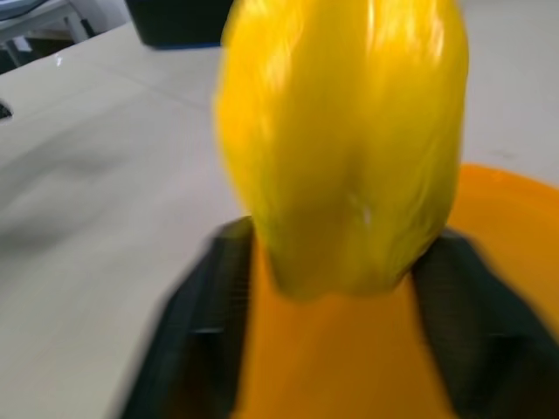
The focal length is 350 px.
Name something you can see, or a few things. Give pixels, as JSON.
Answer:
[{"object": "plate", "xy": [498, 210]}]

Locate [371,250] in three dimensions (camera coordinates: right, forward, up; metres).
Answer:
(0.020, 0.071, -0.008)

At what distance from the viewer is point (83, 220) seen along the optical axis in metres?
0.24

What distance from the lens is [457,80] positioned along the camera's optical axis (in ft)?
0.20

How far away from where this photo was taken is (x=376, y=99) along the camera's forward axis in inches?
2.48

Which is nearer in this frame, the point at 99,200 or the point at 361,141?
the point at 361,141

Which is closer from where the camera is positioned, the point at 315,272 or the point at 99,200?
the point at 315,272

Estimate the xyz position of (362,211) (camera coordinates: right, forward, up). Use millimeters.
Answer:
(18, 69, 0)

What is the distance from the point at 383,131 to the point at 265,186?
2.5 cm

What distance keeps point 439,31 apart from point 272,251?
5.4cm

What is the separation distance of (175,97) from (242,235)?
13.65 inches

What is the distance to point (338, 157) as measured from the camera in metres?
0.07

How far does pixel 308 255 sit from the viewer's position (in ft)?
0.25

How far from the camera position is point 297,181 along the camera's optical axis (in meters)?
0.07

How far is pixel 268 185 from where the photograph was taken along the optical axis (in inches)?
2.71

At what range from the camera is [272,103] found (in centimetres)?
6.4
